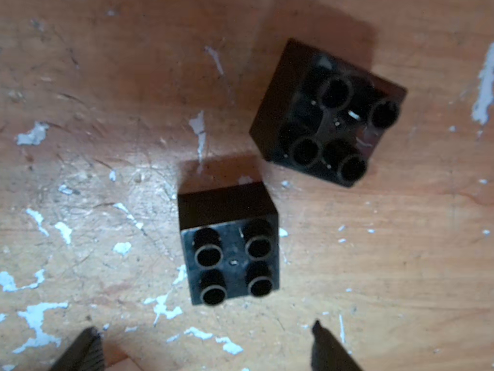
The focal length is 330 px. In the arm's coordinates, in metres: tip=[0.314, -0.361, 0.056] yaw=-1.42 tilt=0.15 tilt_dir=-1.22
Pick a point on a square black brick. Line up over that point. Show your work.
Square black brick: pixel (230, 227)
Spot straight below the gripper: (195, 297)
Error right in the image ≈ 0.011 m
Error up in the image ≈ 0.025 m
Image right, in the arm's axes = (cos(yaw), sin(yaw)) = (cos(-1.42), sin(-1.42)) = (0.150, -0.989)
Image up, in the arm's axes = (-sin(yaw), cos(yaw)) = (0.989, 0.150)
Move = error right * image right + error up * image up = 0.011 * (0.150, -0.989) + 0.025 * (0.989, 0.150) = (0.026, -0.007) m
Target = tip + move = (0.314, -0.361) + (0.026, -0.007) = (0.340, -0.368) m
Distance to move = sqrt(0.026^2 + (-0.007)^2) = 0.027 m
Lined up to begin with (within 0.02 m)? 0.027 >= 0.02, so no
